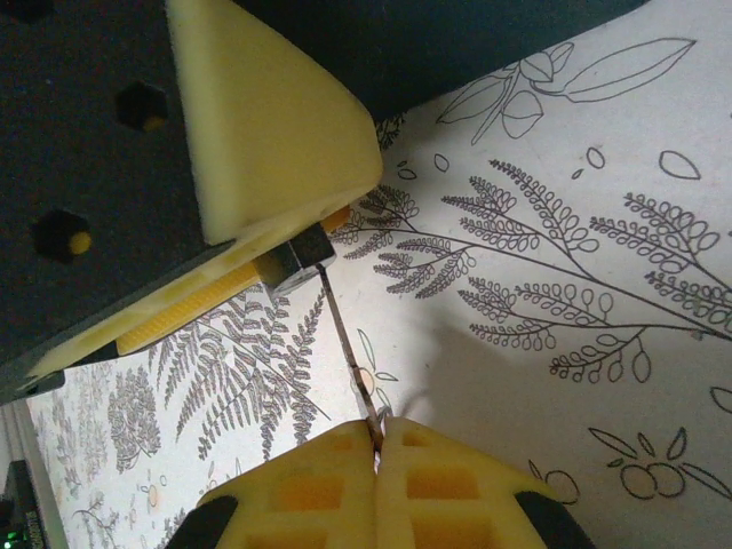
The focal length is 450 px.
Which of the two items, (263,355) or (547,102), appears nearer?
(547,102)

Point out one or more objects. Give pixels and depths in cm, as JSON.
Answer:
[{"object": "tiny dark squarish padlock", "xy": [295, 254], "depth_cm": 8.8}, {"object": "thin metal key", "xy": [347, 343], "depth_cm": 12.0}]

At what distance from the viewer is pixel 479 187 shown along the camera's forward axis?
9.7cm

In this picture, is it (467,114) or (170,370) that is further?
(170,370)

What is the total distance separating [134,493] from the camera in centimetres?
21.3

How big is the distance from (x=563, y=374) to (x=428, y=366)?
1.19 inches

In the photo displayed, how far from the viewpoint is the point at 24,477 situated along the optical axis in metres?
0.375

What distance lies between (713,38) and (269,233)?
0.076 metres

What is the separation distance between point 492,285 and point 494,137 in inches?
1.25

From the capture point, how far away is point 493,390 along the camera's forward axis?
0.295ft

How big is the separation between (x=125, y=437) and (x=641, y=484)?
9.34 inches

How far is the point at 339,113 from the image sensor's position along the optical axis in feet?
0.270

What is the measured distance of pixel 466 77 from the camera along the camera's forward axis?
100 mm

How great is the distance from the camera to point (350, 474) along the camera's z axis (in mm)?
70

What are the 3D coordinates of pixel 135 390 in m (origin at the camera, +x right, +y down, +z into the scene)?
(-0.119, 0.059, 0.225)

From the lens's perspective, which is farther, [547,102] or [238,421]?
[238,421]

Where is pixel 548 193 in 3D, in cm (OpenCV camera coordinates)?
(3.5, -1.6, 8.6)

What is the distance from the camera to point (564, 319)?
8.2 centimetres
